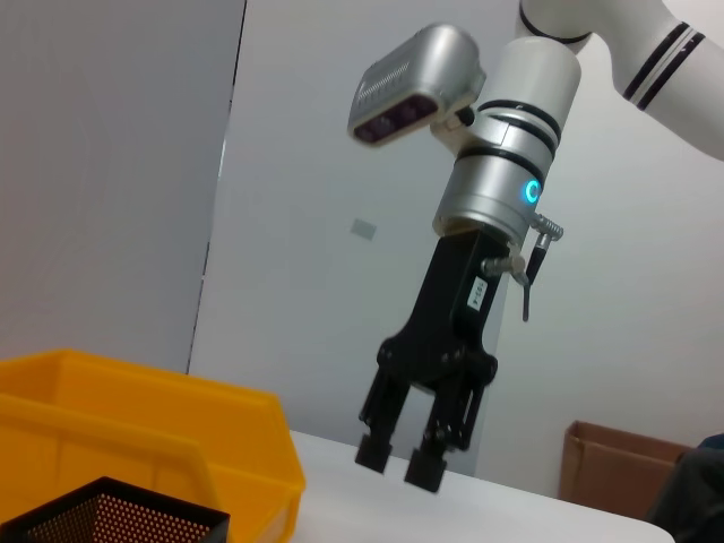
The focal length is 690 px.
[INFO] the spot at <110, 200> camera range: 684 millimeters.
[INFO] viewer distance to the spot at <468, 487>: 739 millimeters.
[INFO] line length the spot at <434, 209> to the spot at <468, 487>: 351 millimeters.
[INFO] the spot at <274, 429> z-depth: 525 millimeters.
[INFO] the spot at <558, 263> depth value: 2495 millimeters.
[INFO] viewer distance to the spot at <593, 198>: 2492 millimeters.
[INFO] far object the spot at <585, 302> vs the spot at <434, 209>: The spot at <585, 302>.
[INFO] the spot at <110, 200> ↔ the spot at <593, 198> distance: 2126 millimeters.
